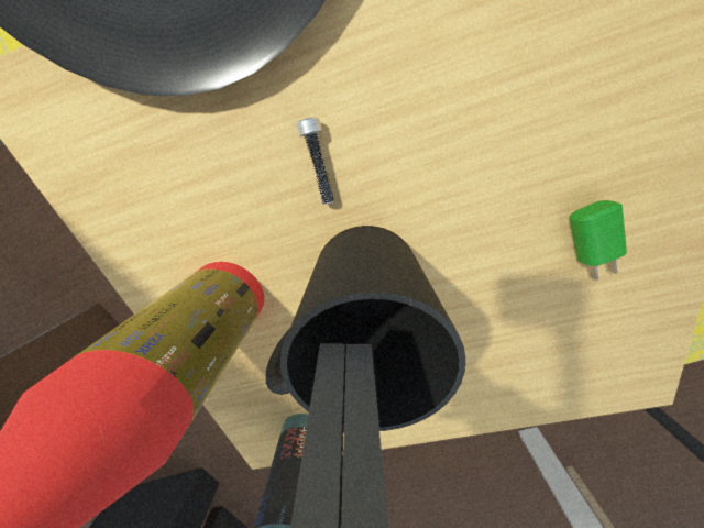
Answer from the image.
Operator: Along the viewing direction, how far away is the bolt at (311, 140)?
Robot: 6.2 inches.
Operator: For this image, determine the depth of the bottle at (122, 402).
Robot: 3.8 inches.
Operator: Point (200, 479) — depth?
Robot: 70.5 inches.
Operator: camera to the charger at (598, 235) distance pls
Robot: 6.7 inches.
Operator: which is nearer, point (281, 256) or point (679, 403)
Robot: Point (281, 256).
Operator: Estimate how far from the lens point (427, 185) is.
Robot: 7.0 inches.
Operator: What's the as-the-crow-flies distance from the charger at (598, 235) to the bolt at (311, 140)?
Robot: 8.0 inches.
